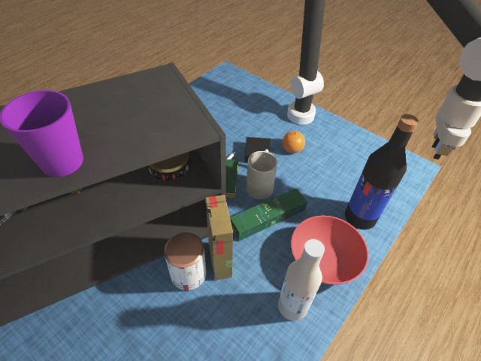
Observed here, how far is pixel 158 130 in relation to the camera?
0.60 m

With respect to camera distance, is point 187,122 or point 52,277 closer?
point 187,122

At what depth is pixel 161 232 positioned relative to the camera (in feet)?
2.63

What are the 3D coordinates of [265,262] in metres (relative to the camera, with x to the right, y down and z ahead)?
(0.055, 0.178, 0.772)

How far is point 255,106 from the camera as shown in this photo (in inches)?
44.04

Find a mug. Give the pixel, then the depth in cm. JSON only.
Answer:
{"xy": [261, 180], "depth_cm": 82.7}

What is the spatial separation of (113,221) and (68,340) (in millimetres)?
237

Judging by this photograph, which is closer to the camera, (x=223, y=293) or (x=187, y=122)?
(x=187, y=122)

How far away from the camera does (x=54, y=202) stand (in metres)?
0.67

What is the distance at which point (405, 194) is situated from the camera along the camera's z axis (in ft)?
2.98

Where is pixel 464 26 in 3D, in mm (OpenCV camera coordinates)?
(346, -238, 551)

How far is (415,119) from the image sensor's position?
63.0 centimetres

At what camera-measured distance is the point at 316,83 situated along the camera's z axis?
38.55 inches

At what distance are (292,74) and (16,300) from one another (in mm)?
2500

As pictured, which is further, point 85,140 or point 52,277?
point 52,277

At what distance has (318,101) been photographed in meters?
2.59

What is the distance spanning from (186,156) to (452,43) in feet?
11.15

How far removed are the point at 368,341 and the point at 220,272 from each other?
3.654 ft
